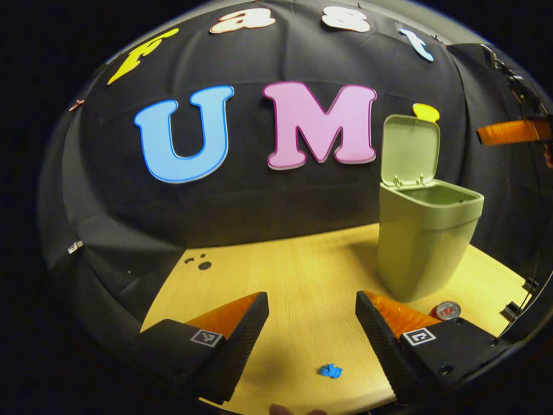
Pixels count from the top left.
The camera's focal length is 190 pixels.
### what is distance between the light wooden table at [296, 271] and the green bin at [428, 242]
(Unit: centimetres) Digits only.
38.0

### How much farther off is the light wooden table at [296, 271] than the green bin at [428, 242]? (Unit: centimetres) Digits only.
28.6

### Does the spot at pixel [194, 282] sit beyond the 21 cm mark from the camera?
Yes

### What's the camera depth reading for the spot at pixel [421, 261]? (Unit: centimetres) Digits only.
25.2

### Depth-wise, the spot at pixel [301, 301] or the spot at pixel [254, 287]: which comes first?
spot at pixel [301, 301]

